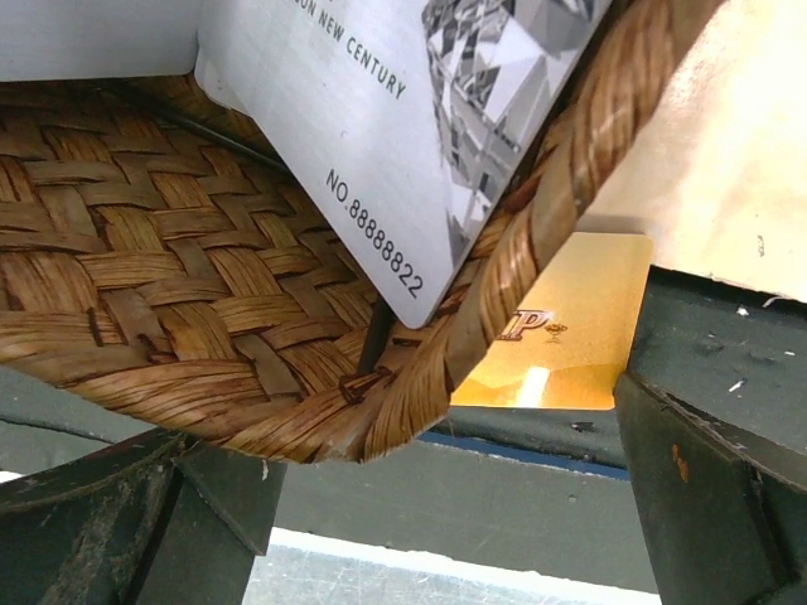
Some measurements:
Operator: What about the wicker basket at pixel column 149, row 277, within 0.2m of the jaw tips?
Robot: yep
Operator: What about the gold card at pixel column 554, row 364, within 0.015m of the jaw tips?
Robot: nope
